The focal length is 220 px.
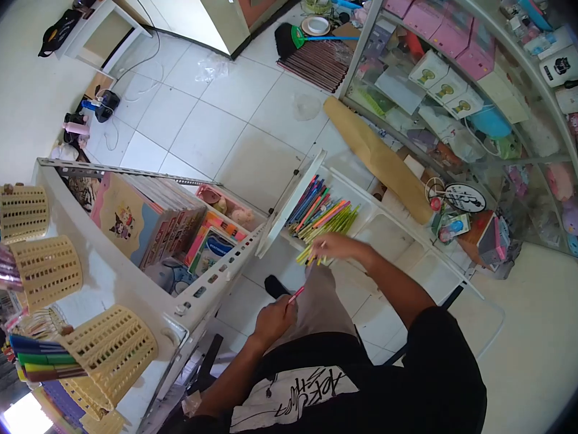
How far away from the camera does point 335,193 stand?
0.799 m

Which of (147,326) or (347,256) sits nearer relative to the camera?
(147,326)

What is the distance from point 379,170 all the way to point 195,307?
1.097m

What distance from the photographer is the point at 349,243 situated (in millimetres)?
549

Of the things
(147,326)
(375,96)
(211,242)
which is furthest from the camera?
(375,96)

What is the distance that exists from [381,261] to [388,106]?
2.834 ft

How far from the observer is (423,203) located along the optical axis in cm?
110.5

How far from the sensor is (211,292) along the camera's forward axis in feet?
0.871

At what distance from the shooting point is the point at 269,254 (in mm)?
1422

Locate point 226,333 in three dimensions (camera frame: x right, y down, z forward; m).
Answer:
(-0.441, 0.835, 1.385)

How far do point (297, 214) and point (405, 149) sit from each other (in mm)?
835

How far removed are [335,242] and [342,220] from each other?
0.266 metres

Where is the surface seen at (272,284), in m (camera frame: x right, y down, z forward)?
(-0.099, 0.401, 1.281)

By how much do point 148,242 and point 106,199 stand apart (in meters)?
0.161

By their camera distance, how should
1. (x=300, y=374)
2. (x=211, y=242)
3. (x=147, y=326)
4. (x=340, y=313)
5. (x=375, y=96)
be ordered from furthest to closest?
1. (x=375, y=96)
2. (x=340, y=313)
3. (x=211, y=242)
4. (x=300, y=374)
5. (x=147, y=326)

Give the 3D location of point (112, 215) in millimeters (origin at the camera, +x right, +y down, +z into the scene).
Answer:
(-409, -1, 399)

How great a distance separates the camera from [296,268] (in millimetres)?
1439

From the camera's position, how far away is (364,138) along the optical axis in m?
1.083

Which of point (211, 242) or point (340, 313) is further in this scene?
point (340, 313)

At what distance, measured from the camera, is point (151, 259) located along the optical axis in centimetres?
44.7

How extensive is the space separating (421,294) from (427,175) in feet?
3.163

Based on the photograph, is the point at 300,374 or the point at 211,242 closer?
the point at 300,374

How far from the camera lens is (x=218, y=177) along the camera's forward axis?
123.2 centimetres
